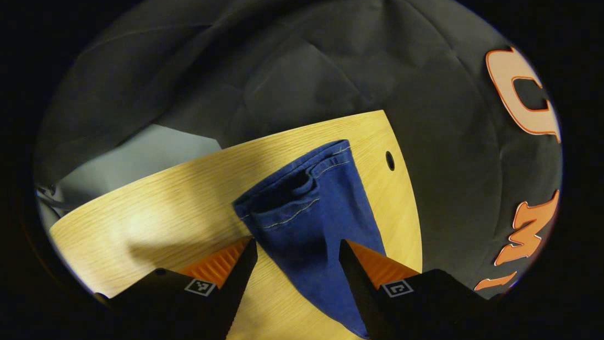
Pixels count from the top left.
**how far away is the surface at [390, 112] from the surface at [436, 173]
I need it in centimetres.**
about 32.6 cm

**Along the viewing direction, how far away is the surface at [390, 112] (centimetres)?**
about 56.4 cm

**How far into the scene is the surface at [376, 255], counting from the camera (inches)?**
about 4.3 in

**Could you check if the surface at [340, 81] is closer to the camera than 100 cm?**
yes

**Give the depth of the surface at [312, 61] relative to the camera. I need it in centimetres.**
about 54.3 cm

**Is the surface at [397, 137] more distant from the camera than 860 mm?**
no

